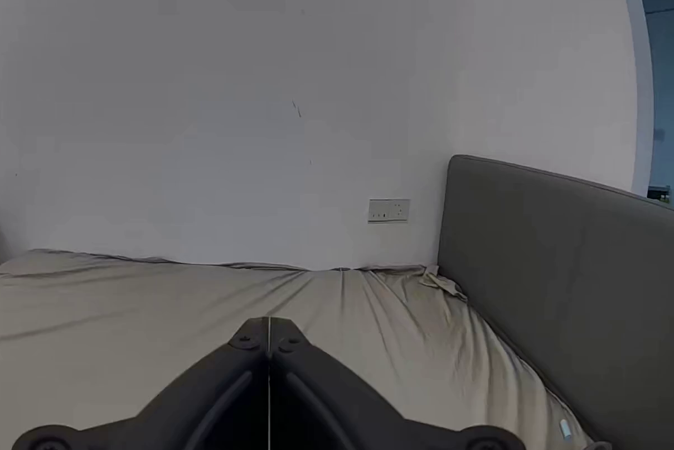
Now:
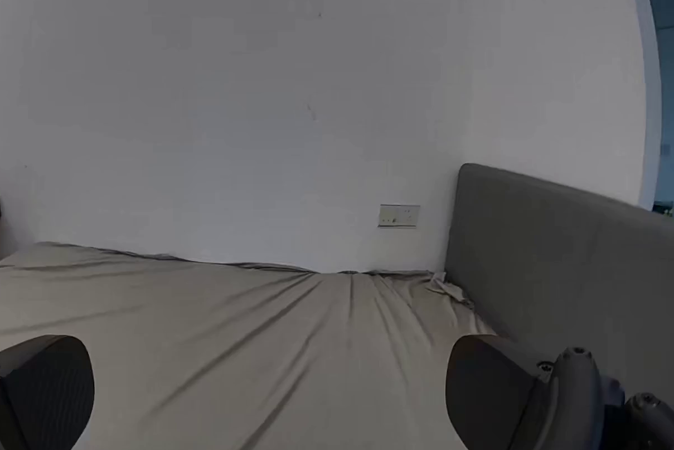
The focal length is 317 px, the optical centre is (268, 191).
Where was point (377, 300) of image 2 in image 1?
[369, 296]
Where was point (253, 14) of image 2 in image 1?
[235, 13]
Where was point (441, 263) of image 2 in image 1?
[433, 256]
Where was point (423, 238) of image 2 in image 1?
[415, 232]
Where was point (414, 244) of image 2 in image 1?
[405, 238]
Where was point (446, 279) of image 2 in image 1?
[439, 273]
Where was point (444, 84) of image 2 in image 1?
[430, 76]
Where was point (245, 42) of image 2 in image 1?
[227, 41]
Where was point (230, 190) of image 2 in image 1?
[218, 190]
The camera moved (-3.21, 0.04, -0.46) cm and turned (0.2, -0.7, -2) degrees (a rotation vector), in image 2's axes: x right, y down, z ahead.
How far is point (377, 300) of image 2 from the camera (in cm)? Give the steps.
In image 1: (369, 296)
Lens distortion: too large to triangulate
Depth ≈ 105.2 cm
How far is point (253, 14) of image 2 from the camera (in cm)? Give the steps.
In image 1: (235, 13)
Lens distortion: too large to triangulate
Depth ≈ 111.7 cm
